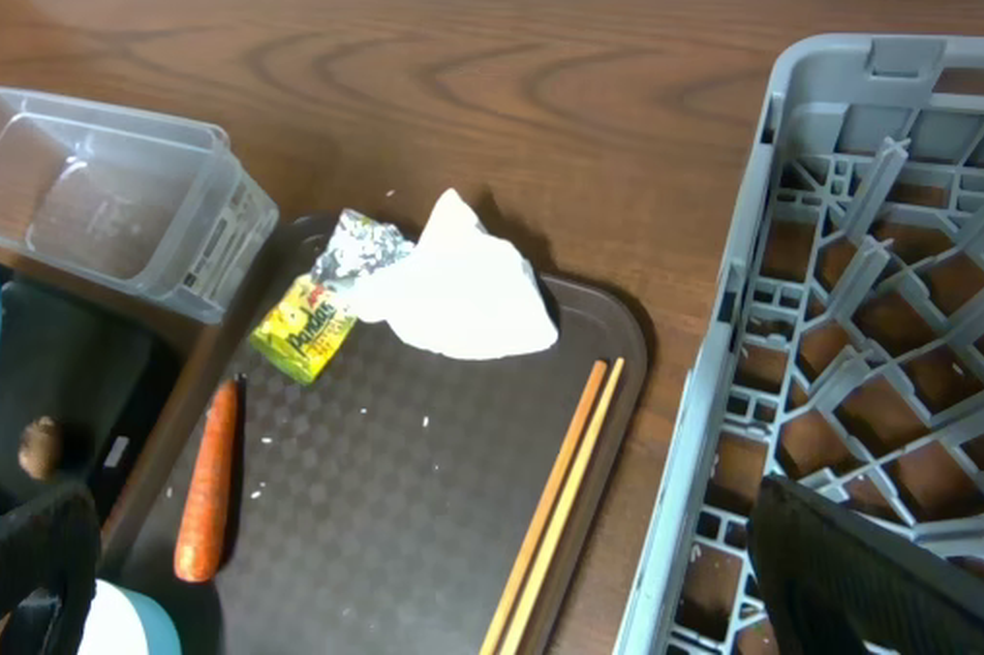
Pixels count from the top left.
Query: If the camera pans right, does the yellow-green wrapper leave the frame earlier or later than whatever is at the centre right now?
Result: earlier
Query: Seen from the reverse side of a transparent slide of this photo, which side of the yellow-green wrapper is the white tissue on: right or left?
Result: left
